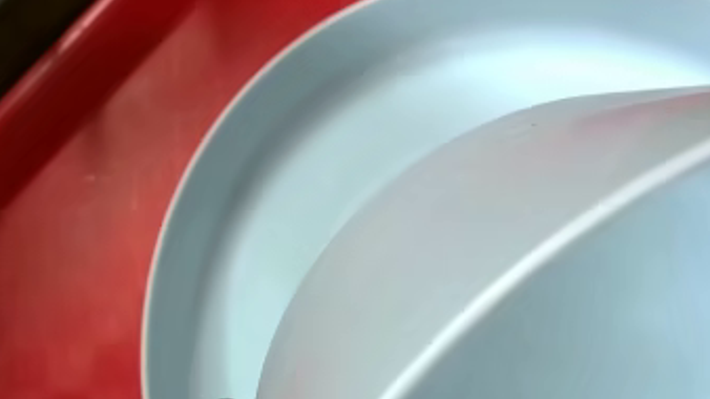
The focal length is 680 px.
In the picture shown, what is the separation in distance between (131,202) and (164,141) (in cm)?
2.0

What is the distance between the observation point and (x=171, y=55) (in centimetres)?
19.4

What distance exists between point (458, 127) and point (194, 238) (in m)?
0.074

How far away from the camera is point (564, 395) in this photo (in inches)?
6.23

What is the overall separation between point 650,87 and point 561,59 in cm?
2.2

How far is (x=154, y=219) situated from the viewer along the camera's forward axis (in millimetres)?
182

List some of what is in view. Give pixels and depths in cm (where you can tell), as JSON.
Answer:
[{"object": "white plate", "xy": [433, 101], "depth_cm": 18.4}, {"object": "light blue bowl", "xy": [641, 330]}]

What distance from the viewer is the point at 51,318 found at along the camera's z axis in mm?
175

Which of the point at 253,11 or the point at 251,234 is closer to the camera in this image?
the point at 251,234

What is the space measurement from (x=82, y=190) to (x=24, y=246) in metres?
0.023

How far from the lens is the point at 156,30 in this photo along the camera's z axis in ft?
0.638

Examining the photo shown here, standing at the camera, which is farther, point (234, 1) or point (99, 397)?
point (234, 1)

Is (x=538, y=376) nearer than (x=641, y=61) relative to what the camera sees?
Yes

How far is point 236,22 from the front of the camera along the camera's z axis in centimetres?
19.7

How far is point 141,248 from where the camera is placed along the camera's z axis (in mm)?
180

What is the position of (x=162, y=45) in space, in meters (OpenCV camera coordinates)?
(-0.057, -0.046, 0.195)

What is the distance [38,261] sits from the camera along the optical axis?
17.9 centimetres

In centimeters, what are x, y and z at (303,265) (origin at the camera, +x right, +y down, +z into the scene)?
(-1.4, 1.7, 17.4)
